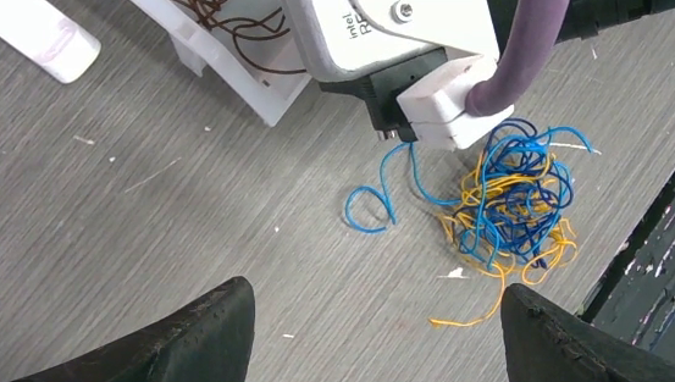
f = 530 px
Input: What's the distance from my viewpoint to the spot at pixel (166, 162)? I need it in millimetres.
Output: 323 mm
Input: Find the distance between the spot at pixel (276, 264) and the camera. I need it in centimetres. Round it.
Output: 34 cm
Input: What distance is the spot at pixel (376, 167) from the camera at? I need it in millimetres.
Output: 349 mm
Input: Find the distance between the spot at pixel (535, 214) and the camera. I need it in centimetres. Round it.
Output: 34 cm
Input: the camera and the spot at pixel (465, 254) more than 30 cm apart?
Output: yes
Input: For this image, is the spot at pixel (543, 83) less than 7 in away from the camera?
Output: no
